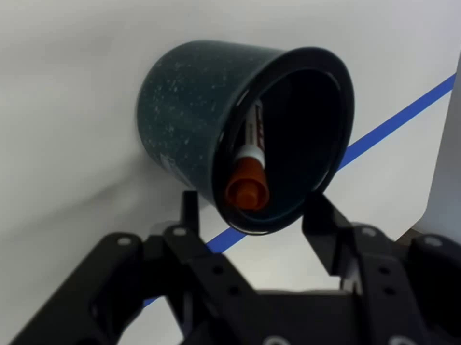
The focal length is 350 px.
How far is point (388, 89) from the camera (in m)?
0.379
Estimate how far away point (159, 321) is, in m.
0.310
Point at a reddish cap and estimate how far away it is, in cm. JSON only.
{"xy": [247, 194], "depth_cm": 15.9}
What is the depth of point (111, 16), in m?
0.196
